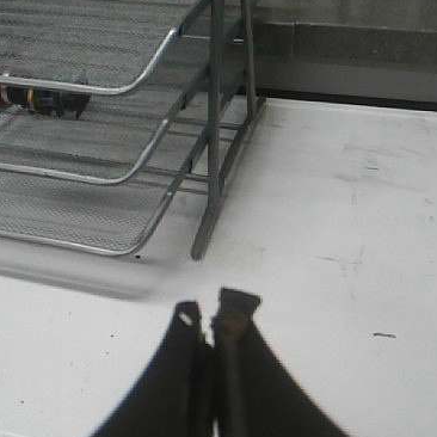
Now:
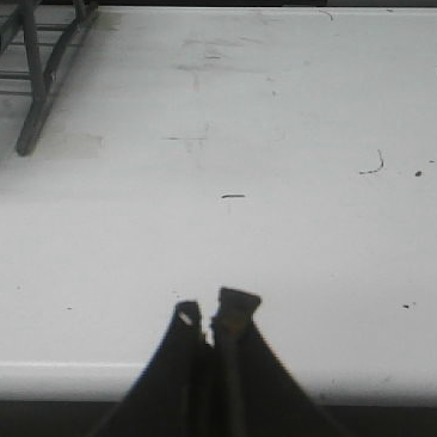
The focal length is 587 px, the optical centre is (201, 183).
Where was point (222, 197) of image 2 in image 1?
[373, 335]
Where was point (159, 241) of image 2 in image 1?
[312, 374]
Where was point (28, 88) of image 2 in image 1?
[203, 189]
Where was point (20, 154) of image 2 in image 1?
[194, 258]
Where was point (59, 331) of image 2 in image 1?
out of view
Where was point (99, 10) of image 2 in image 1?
[267, 103]
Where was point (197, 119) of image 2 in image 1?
[353, 240]
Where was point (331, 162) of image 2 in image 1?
out of view
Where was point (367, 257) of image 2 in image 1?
out of view
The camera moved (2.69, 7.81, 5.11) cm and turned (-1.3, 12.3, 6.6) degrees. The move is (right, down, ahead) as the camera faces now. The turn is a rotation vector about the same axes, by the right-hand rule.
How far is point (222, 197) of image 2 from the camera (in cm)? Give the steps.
Match in image 1: (373, 335)
Lens distortion: small
Without the rotation = (373, 335) rotated by (1.3, -12.3, -6.6) degrees = (257, 302)
Parallax in y = 302 - 197 = 105 px
Pixels from centre = 302 - 183 = 119 px
Depth = (focal length * move down - pixels from centre * move ahead) / parallax = (587 * 7.81 - 119 * 5.11) / 105 = (4584.47 - 608.09) / 105 = 3976.38 / 105 = 37.9 cm
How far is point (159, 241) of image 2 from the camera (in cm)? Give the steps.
Match in image 1: (312, 374)
Lens distortion: small
Without the rotation = (312, 374) rotated by (1.3, -12.3, -6.6) degrees = (204, 349)
Parallax in y = 349 - 241 = 108 px
Pixels from centre = 349 - 183 = 166 px
Depth = (focal length * move down - pixels from centre * move ahead) / parallax = (587 * 7.81 - 166 * 5.11) / 108 = (4584.47 - 848.26) / 108 = 3736.21 / 108 = 34.6 cm
